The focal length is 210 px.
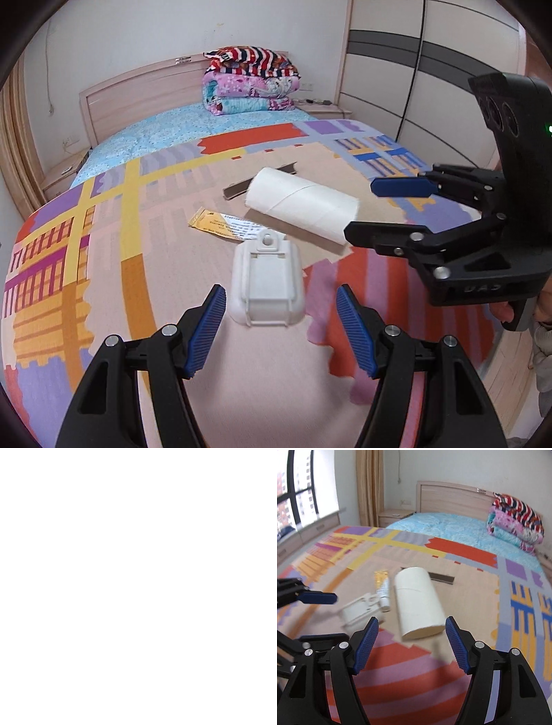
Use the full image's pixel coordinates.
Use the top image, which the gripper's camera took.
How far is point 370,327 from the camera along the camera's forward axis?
0.078 meters

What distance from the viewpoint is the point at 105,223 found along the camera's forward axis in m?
0.183

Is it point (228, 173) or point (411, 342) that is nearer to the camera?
point (411, 342)

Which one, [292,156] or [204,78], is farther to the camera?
[204,78]

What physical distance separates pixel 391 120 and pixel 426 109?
383mm

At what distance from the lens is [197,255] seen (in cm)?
17.1

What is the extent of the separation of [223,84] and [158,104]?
2.116 ft

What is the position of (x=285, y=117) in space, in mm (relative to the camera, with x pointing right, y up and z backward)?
(24, 755, -1209)

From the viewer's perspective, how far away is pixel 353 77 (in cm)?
160.8

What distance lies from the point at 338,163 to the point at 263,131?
0.148 metres

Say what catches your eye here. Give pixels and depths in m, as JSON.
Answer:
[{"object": "yellow-and-white tube", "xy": [228, 225], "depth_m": 0.188}, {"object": "white paper roll", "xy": [304, 207], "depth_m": 0.178}, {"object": "white plastic holder", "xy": [267, 283], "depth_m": 0.138}, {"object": "wooden headboard", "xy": [138, 93], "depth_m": 1.074}, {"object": "wardrobe", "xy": [414, 86], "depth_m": 1.135}, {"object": "bright patchwork bedspread", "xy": [103, 262], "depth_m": 0.152}]

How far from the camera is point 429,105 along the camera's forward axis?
3.645ft

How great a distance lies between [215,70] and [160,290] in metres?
1.413

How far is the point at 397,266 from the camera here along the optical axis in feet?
0.589

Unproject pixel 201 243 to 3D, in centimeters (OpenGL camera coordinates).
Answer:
(-7.2, -0.7, -17.9)

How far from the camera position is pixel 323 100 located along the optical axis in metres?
1.816

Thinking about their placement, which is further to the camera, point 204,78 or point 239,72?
point 204,78

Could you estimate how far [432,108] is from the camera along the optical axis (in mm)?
1099
